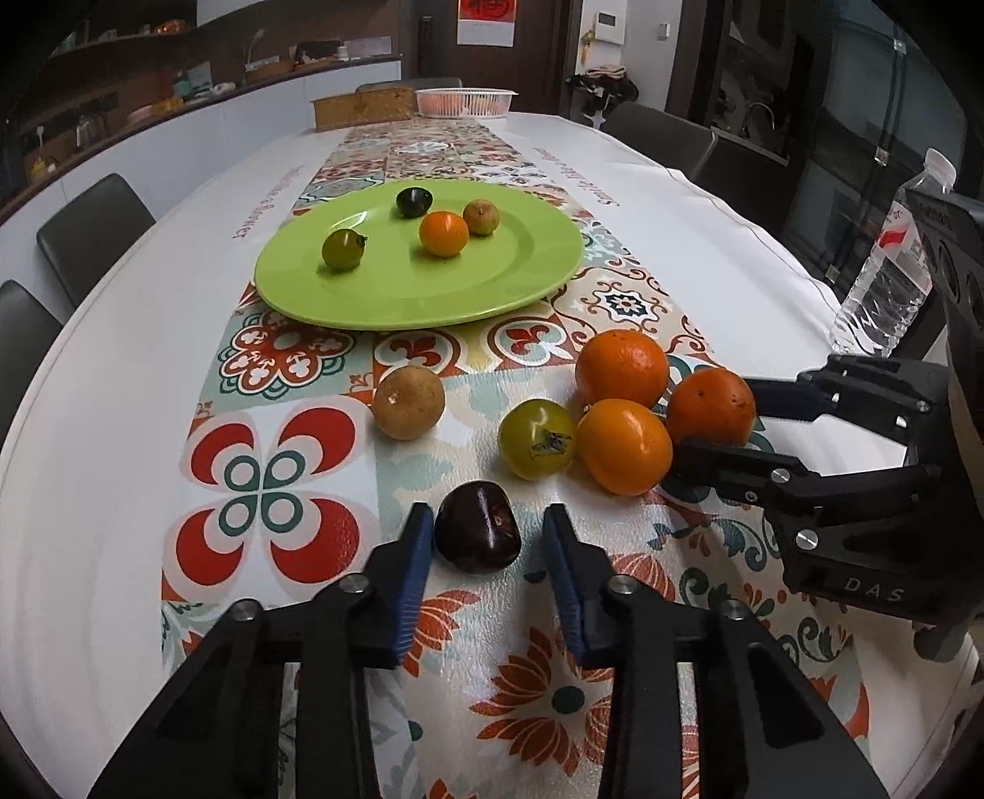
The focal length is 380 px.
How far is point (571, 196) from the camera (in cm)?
34.0
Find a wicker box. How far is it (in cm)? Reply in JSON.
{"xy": [384, 104], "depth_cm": 67.2}
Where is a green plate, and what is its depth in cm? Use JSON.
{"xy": [401, 287], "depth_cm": 20.7}
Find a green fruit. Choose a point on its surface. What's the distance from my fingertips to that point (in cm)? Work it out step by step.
Where the fingertips would meet: pixel (486, 516), depth ≈ 13.1 cm
Green fruit: pixel (538, 428), depth ≈ 12.6 cm
Forward = object depth - fingertip depth = 12.6 - 13.1 = -0.5 cm
Right of the fingertips ≈ 1.7 cm
Down from the fingertips ≈ -3.1 cm
Straight-line distance = √(forward² + right² + down²) = √((-0.5)² + 1.7² + (-3.1)²) = 3.6 cm
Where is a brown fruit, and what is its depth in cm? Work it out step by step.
Position in the image: (408, 403)
Edge pixels: (381, 430), (436, 375)
Size in pixels = √((436 - 381)² + (430 - 375)²) = 78 px
Actual size ≈ 2.9 cm
Depth = focal length × actual size / size in pixels = 380 × 2.9 / 78 = 14.1 cm
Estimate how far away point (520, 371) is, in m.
0.17
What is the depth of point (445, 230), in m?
0.21
